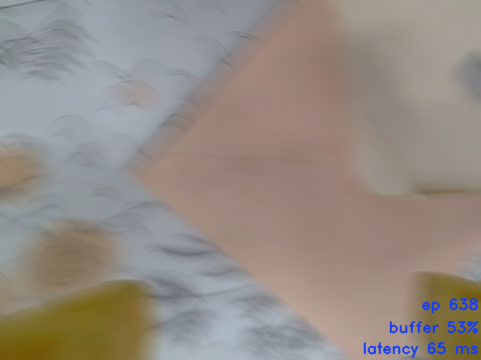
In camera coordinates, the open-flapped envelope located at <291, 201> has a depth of 20.0 centimeters.
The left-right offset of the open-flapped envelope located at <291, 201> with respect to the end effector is 0.7 centimeters right.
